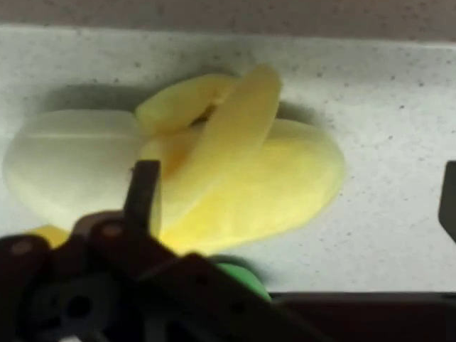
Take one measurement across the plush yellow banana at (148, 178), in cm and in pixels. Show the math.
Real span ≈ 11.6 cm
Edges: (29, 207), (326, 136)
Apparent span = √((326 − 29)² + (207 − 136)²) = 305 px
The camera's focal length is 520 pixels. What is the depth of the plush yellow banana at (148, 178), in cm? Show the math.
Depth = focal length × real span / apparent span = 520 × 11.6 / 305 = 19.8 cm
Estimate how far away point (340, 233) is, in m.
0.299
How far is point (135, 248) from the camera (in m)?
0.109
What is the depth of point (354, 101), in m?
0.204
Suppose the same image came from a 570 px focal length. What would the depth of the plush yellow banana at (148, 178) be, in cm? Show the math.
Depth = focal length × real span / apparent span = 570 × 11.6 / 305 = 21.7 cm
